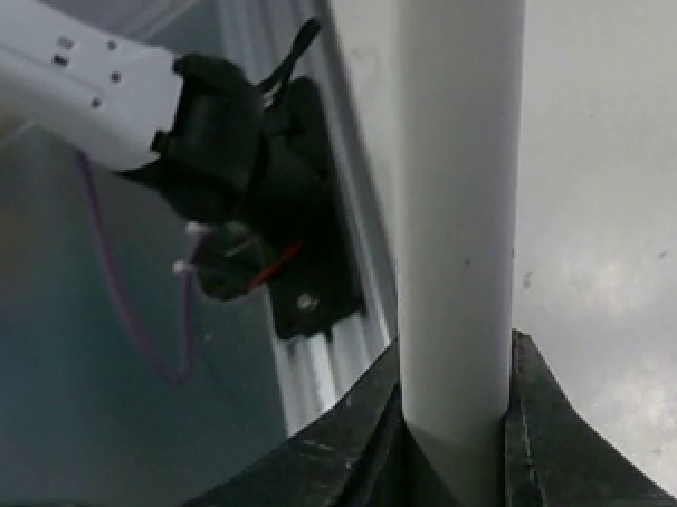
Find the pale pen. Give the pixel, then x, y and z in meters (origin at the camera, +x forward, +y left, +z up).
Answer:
[459,117], at (0.086, -0.012, 0.013)

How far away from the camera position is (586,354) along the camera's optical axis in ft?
1.556

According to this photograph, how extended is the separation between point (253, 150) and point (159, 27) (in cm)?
33.3

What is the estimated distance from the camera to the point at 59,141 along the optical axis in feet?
2.870

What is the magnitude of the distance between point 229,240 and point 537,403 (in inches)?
22.40

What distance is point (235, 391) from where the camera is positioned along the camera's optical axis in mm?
630

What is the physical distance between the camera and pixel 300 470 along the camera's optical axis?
0.295ft

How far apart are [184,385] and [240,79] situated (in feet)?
0.778

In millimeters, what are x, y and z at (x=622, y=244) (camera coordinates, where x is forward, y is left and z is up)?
(480, -160, 5)

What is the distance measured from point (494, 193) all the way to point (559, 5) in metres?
0.512

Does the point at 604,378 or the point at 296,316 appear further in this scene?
the point at 296,316

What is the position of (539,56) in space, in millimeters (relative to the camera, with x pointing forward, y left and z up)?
(559, -130, 128)

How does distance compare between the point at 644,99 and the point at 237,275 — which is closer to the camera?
the point at 644,99

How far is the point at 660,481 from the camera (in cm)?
42.7

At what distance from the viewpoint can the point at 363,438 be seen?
0.098m

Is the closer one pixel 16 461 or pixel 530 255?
pixel 530 255

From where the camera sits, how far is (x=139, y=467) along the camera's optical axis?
26.29 inches

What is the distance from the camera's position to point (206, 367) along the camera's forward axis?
65.6cm
